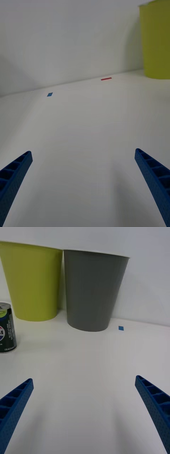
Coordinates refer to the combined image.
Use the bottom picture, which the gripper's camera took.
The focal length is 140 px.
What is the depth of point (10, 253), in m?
0.372
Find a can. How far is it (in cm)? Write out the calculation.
Location: (7, 328)
Opposite edges: (8, 303), (8, 351)
Apparent size = 351 − 303 = 48 px
Physical size ≈ 10.7 cm
Distance from the camera = focal length × physical size / apparent size = 140 × 10.7 / 48 = 31.2 cm
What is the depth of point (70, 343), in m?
0.390
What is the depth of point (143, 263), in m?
0.502
